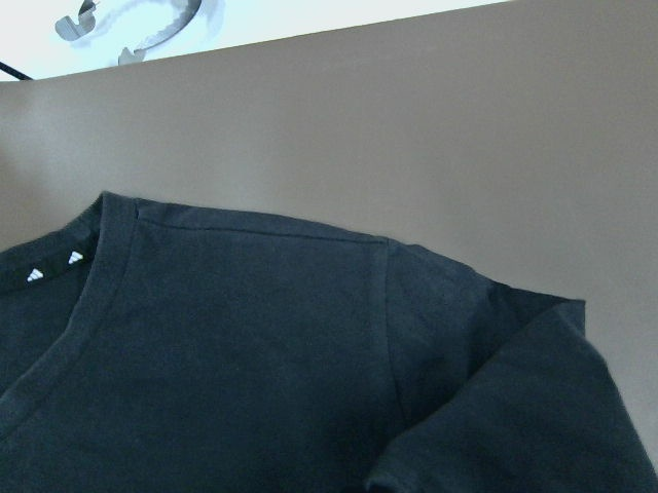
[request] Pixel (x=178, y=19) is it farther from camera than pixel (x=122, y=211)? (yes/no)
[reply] Yes.
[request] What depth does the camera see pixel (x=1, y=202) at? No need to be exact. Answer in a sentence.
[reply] From the viewpoint of this photo, pixel (x=1, y=202) is 26 centimetres away.
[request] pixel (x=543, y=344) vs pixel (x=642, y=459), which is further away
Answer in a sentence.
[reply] Comparing how far pixel (x=543, y=344) and pixel (x=642, y=459) are from the camera, the farther is pixel (x=543, y=344).
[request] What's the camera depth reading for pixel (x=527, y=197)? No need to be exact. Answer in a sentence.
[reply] Pixel (x=527, y=197) lies at roughly 27 centimetres from the camera.
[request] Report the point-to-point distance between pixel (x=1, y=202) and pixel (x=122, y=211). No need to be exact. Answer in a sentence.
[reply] A string stretched from pixel (x=1, y=202) to pixel (x=122, y=211) would measure 7 centimetres.
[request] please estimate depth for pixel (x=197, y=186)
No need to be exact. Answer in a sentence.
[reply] Relative to the camera, pixel (x=197, y=186) sits at a depth of 27 centimetres.
